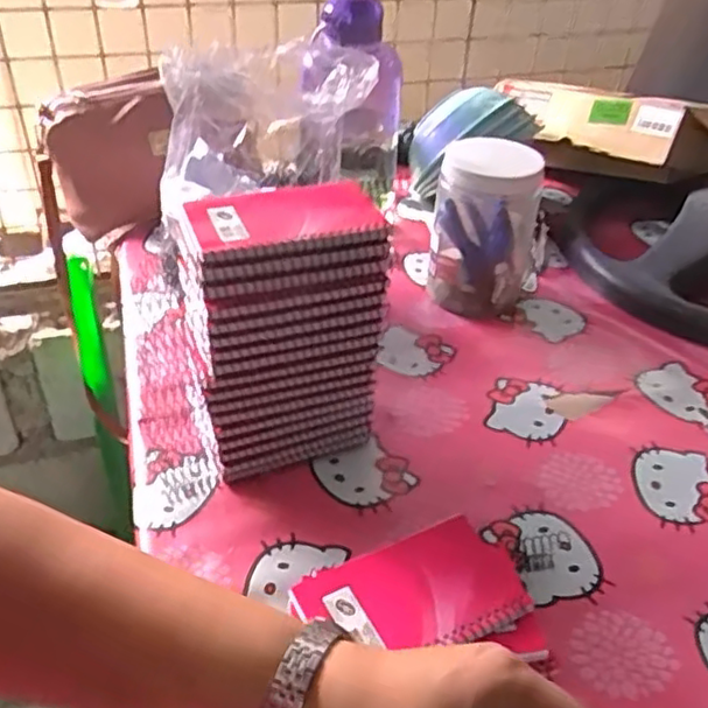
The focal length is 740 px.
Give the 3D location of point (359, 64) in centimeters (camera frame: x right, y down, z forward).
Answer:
(0.5, -26.1, 68.0)

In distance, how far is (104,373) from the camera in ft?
3.468

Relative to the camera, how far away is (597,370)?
0.703m

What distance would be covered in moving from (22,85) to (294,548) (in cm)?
71.0

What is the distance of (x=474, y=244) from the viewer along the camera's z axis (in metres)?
0.791

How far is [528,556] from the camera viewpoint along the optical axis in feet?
1.690

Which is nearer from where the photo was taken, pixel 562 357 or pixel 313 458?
pixel 313 458

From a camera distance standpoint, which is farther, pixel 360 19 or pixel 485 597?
pixel 360 19

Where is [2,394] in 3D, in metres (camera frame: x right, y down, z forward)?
(-0.507, 0.060, 1.072)

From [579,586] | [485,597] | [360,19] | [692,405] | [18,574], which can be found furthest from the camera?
[360,19]

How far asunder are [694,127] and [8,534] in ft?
2.740

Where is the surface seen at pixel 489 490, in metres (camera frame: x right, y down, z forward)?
(0.108, 0.109, 0.583)

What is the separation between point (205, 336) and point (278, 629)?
0.229 metres

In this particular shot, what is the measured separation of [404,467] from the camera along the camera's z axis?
1.960 ft

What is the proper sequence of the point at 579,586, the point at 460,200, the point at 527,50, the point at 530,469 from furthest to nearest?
the point at 527,50
the point at 460,200
the point at 530,469
the point at 579,586

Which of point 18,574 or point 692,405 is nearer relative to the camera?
point 18,574

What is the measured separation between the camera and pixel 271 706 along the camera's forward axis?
302 millimetres

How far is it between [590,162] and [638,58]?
0.309m

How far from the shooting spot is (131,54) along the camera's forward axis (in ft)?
3.049

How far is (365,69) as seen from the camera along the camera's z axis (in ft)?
2.220

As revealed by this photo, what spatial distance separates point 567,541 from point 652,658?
98mm

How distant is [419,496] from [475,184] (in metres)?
0.301

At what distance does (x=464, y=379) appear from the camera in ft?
2.231
